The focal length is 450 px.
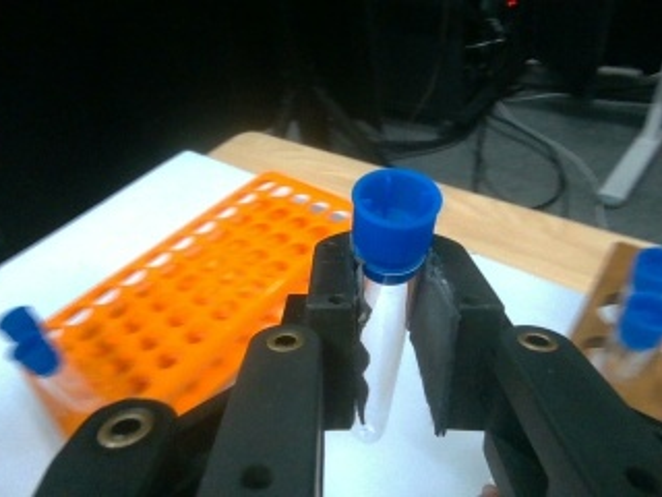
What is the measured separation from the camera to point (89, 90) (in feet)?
3.43

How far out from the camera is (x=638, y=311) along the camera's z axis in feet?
0.51

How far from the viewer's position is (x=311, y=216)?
356 mm

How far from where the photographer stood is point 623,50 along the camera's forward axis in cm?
174.4

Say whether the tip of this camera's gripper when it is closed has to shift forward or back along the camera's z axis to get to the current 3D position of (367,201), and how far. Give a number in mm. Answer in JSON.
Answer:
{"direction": "back", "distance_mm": 37}

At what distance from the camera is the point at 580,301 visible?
0.31m

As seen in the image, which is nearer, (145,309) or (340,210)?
(145,309)

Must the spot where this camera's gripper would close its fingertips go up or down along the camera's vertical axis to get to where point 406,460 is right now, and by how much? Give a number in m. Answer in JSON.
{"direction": "down", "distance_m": 0.114}

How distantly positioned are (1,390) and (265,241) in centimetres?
23.2

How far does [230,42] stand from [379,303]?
5.020 ft

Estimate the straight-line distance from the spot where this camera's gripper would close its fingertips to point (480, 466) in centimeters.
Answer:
18.6

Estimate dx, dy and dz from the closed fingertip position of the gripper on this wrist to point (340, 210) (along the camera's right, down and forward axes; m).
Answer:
(-0.004, -0.037, 0.245)

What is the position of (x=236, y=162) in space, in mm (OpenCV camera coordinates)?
(-121, -110, 581)

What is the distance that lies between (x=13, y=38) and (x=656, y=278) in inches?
43.60

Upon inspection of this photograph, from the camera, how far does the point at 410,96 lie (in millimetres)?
1568

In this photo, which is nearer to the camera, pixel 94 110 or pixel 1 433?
pixel 1 433

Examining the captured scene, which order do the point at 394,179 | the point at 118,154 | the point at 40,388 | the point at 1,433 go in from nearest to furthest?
1. the point at 394,179
2. the point at 40,388
3. the point at 1,433
4. the point at 118,154

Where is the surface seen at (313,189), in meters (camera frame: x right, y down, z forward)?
(-0.015, -0.050, 0.380)

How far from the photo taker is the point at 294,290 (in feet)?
1.04

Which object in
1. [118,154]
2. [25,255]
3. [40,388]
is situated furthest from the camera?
[118,154]

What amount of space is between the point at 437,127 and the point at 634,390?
5.222 feet

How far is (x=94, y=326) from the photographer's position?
0.31 meters

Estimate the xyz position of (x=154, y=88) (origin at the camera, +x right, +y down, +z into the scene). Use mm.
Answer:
(-473, -430, 1210)

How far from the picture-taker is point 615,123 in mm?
1566

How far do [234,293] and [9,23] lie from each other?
0.91 metres

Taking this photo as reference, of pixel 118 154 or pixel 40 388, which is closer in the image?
pixel 40 388

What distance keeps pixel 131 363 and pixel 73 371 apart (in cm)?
4.9
